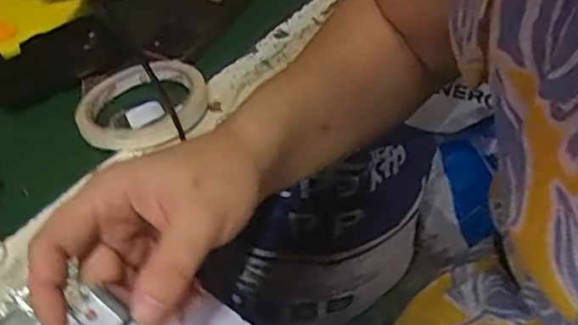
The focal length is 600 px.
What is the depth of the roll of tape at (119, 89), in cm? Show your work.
Edge pixels: (77, 126), (207, 88)
Physical size ≈ 10.2 cm
Apparent size = √((207 − 77)² + (126 − 88)²) = 135 px
Distance from the camera = focal length × physical size ÷ apparent size = 600 × 10.2 ÷ 135 = 45.3 cm
